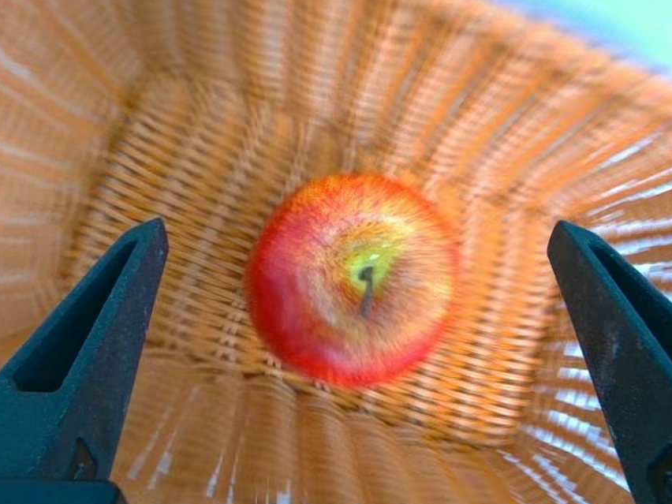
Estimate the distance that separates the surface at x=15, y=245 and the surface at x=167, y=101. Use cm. 9.4 cm
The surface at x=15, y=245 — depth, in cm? 19.0 cm
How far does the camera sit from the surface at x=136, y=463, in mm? 160 mm
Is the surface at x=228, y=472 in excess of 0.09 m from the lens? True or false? True
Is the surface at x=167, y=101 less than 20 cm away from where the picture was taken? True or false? False
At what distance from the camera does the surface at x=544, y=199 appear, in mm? 261 mm
